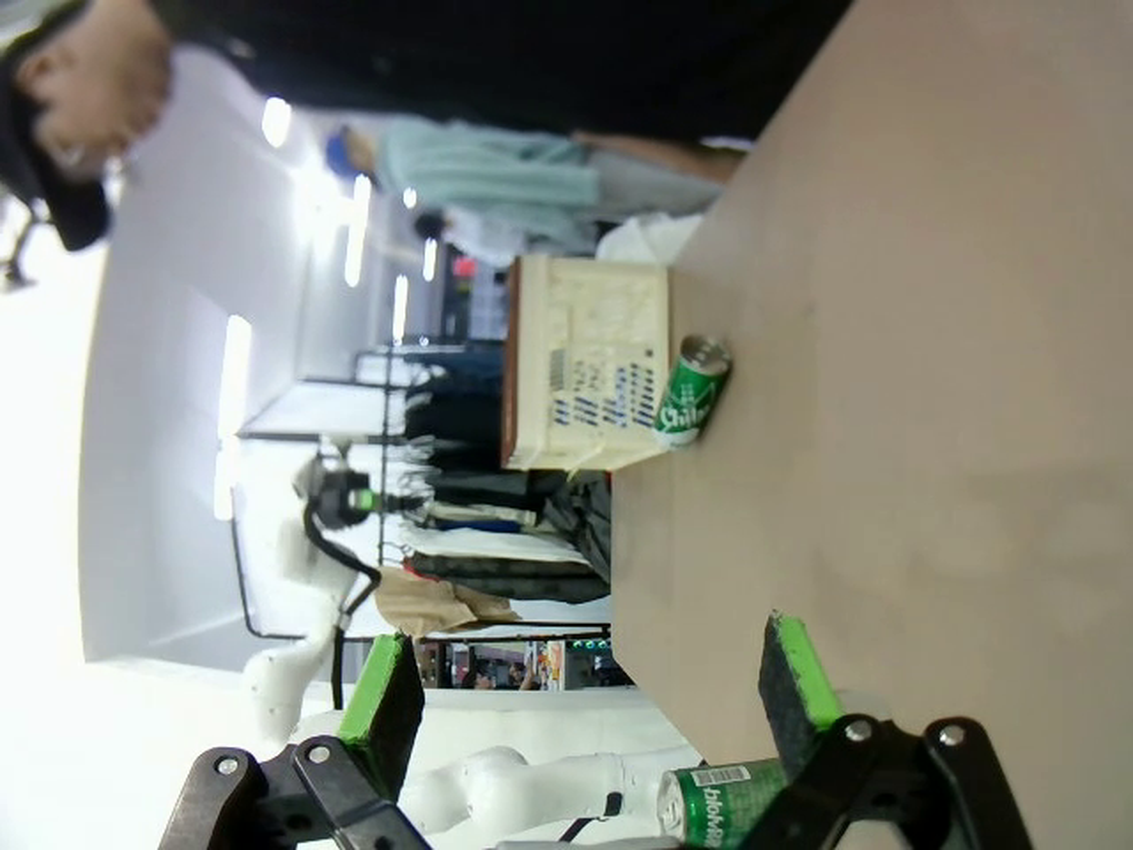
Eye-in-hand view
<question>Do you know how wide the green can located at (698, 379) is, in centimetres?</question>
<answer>about 5.4 cm</answer>
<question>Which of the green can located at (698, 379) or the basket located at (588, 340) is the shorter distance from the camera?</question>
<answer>the green can</answer>
